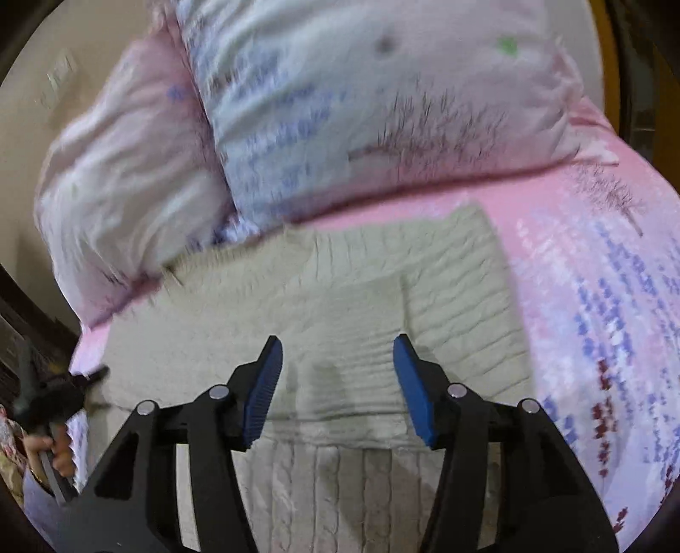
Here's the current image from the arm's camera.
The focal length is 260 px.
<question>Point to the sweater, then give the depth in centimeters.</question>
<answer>x=340, y=306, 16.8 cm</answer>
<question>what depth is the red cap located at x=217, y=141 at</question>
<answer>Not in frame</answer>
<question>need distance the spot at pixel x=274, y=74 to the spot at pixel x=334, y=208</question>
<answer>Roughly 14.1 cm</answer>
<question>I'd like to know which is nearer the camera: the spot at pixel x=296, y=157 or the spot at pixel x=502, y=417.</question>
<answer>The spot at pixel x=502, y=417</answer>
